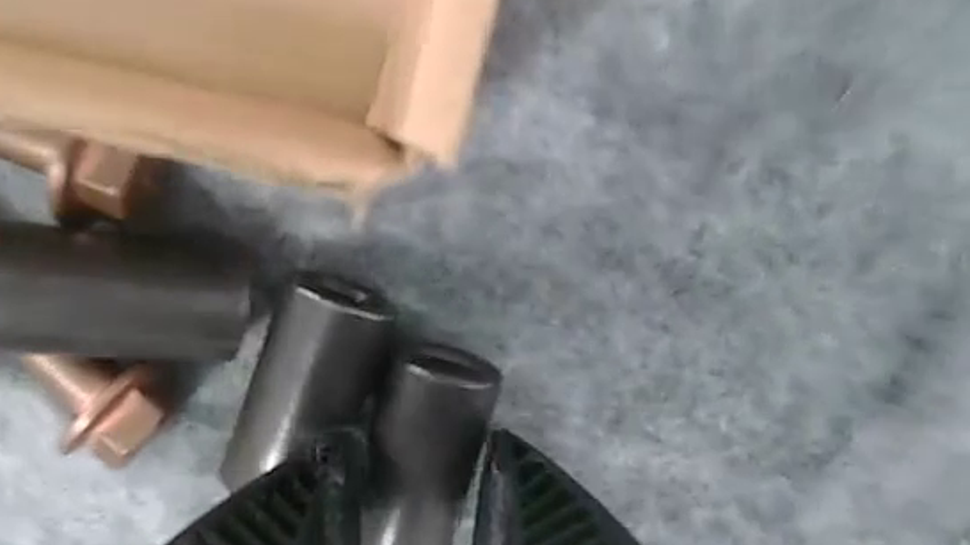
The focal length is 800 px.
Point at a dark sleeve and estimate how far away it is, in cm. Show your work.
Pixel: (429, 437)
Opposite edges: (378, 452), (474, 479)
Apparent size = √((474 - 378)² + (479 - 452)²) = 100 px
Physical size ≈ 1.5 cm
Distance = focal length · physical size / apparent size = 800 · 1.5 / 100 = 12.0 cm
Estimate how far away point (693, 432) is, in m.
0.132
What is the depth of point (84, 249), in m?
0.107
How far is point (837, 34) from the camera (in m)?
0.118
